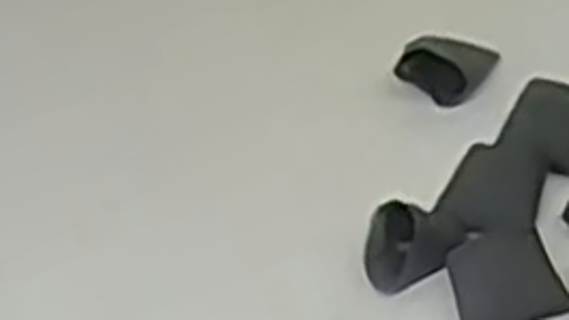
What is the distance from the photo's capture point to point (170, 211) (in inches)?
23.21

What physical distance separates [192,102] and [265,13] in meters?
0.060

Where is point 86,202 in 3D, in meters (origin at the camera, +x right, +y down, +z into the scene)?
(-0.082, 0.018, 0.606)

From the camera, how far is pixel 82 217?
23.69 inches

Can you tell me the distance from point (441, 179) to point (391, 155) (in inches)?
1.10

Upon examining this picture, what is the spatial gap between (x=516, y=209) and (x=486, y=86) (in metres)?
0.080

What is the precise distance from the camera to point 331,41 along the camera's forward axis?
639 mm

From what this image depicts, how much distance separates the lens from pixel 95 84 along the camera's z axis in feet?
2.137

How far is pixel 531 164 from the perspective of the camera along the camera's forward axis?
55.8 centimetres

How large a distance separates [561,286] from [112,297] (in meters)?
0.176

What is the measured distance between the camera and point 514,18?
2.089 ft

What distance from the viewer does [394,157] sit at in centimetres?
58.2

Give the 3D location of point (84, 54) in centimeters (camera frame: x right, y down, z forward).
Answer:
(-9.2, -4.9, 66.5)

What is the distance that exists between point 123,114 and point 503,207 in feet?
0.602

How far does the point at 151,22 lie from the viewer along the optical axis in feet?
2.188

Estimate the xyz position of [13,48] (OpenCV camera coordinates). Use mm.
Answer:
(-126, -53, 678)

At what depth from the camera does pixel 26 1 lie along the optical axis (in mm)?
695

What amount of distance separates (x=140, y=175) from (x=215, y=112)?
0.138ft
